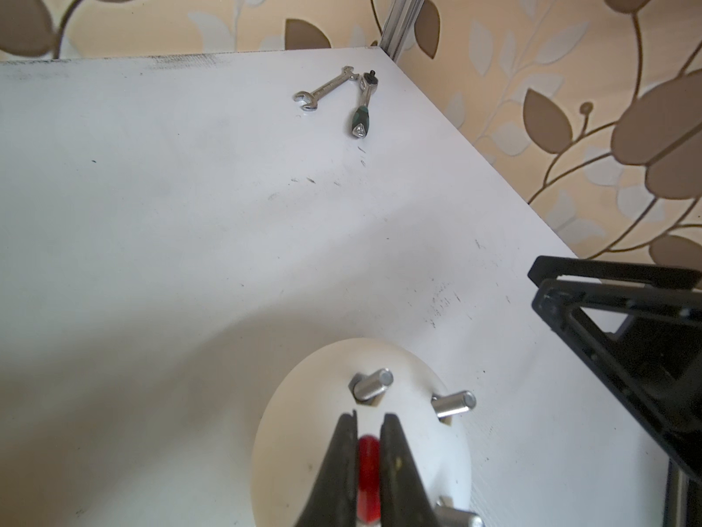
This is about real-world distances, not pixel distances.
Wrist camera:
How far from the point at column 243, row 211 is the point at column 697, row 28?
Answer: 0.558 m
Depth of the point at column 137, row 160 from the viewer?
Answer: 0.280 m
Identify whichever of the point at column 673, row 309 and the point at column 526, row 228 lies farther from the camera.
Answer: the point at column 526, row 228
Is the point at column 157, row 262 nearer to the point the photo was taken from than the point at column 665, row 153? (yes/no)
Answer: yes
